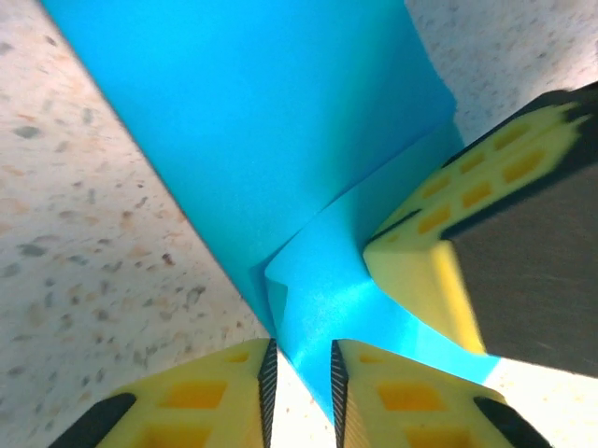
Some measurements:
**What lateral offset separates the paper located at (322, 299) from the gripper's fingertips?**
0.6 cm to the right.

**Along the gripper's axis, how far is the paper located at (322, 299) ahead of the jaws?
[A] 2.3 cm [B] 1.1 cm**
[A] 2.3 cm

